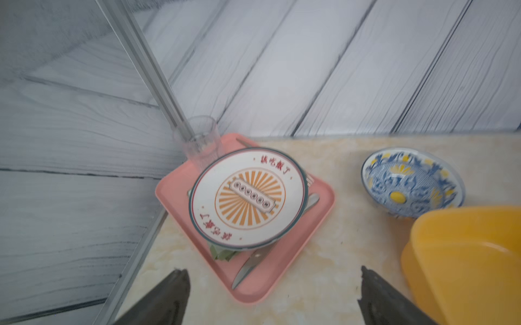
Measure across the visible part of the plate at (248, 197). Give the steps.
Real span ≈ 18.3 cm
Edges: (207, 240), (289, 157)
Apparent span = √((289 − 207)² + (240 − 157)²) = 117 px
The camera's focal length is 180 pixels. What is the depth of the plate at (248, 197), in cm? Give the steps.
Depth = focal length × real span ÷ apparent span = 180 × 18.3 ÷ 117 = 28.2 cm
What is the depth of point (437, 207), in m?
0.25
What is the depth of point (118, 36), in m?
0.31
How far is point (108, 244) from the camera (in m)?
0.31
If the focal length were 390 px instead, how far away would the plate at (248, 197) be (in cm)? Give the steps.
Depth = focal length × real span ÷ apparent span = 390 × 18.3 ÷ 117 = 61.0 cm
